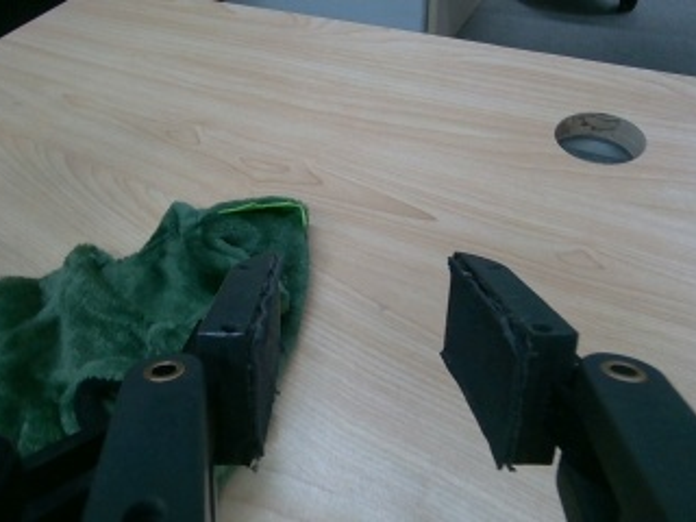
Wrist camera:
Question: Tell me the distance from the viewpoint to the spot at <581, 181>. Use mm. Roughly is fine.
Answer: Roughly 269 mm.

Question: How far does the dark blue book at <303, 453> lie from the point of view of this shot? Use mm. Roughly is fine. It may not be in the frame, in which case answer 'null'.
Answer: null

Question: Point to the cloth, then give the depth in mm. It may not be in the frame, in which case answer 'null'.
Answer: <83, 316>, 218 mm

